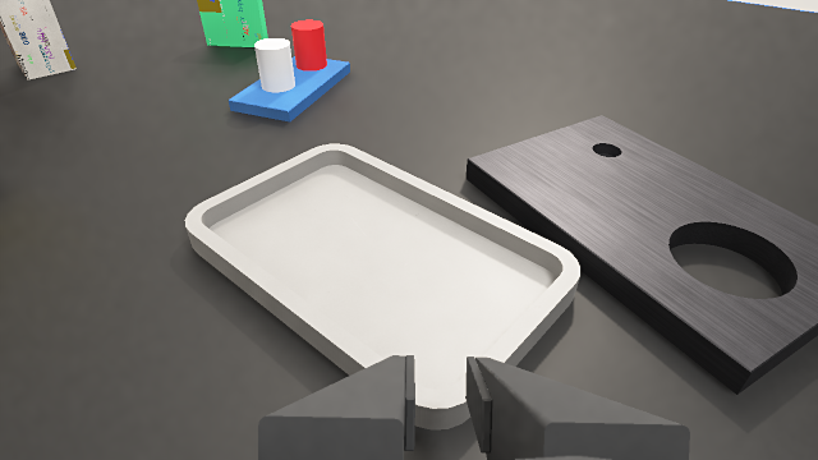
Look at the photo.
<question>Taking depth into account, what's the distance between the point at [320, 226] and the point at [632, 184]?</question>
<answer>roughly 17.1 centimeters</answer>
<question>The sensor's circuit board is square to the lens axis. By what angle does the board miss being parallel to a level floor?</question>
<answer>roughly 52 deg</answer>
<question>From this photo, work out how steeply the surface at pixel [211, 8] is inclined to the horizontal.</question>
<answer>roughly 90 deg</answer>
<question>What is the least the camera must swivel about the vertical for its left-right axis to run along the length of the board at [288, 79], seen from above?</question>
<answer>roughly 69 deg</answer>
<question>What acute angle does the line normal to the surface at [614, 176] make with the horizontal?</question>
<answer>roughly 90 deg</answer>
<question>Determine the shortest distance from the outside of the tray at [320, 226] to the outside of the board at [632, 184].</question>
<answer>roughly 0.8 centimeters</answer>
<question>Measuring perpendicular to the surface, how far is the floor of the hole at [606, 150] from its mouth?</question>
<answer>roughly 0.7 centimeters</answer>
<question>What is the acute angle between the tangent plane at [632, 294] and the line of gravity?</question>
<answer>roughly 0 deg</answer>
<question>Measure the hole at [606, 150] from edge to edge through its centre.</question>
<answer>roughly 1.7 centimeters</answer>
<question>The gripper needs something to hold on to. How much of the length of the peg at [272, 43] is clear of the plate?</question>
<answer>roughly 3.2 centimeters</answer>
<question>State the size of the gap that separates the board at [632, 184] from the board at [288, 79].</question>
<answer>roughly 14.0 centimeters</answer>
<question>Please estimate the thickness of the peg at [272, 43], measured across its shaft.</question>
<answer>roughly 2.5 centimeters</answer>
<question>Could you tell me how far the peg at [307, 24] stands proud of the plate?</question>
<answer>roughly 3.3 centimeters</answer>
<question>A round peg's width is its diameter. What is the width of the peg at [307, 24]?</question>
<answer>roughly 2.5 centimeters</answer>
